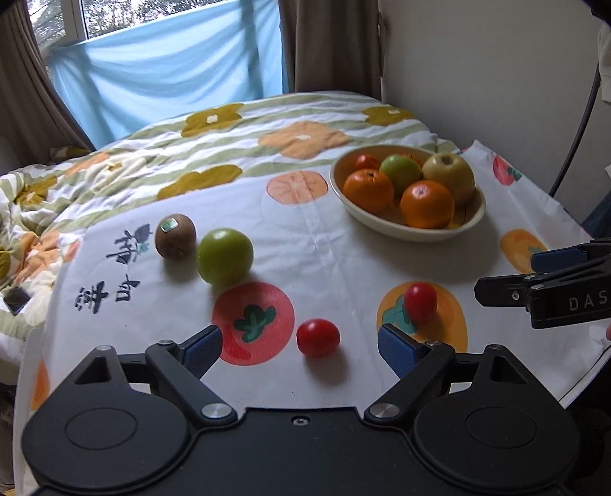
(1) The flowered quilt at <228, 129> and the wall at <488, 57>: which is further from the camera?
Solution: the flowered quilt
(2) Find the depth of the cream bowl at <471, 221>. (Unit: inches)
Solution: approx. 10.5 inches
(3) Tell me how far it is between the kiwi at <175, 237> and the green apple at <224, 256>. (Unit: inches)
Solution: approx. 3.0 inches
